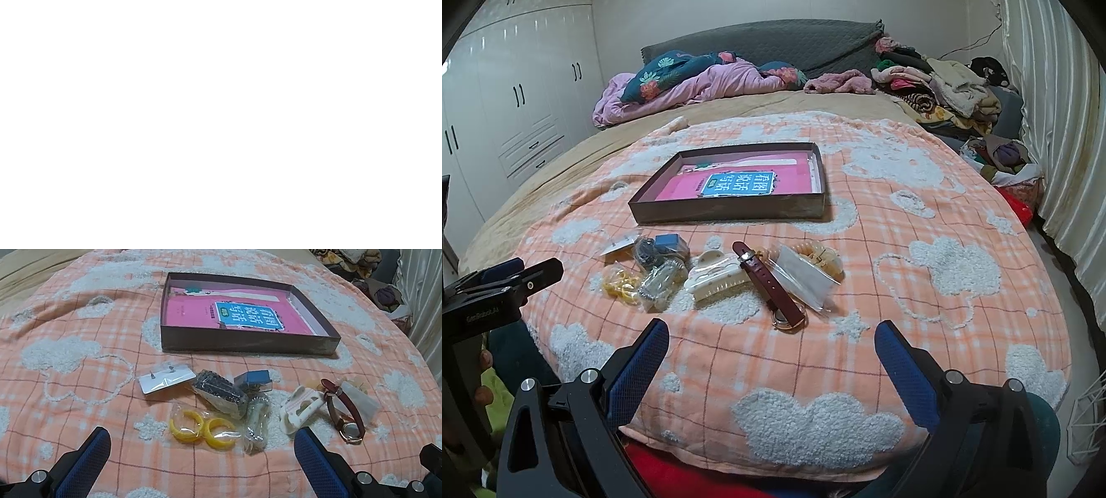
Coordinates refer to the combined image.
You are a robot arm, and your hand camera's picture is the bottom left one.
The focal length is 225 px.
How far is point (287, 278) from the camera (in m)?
0.637
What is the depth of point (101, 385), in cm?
25.7
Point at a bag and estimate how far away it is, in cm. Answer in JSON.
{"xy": [202, 430], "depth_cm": 22.9}
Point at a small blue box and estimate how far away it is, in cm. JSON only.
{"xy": [253, 379], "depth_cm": 24.2}
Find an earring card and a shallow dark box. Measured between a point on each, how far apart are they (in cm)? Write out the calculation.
Earring card: pixel (165, 379), depth: about 26.1 cm
Shallow dark box: pixel (248, 346), depth: about 32.6 cm
Gap across the image: about 11.9 cm
Depth gap = 32.6 - 26.1 = 6.5 cm
Total distance = sqrt(gap across the image^2 + depth gap^2) = sqrt(11.9^2 + 6.5^2) = 13.6 cm
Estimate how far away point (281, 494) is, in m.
0.192
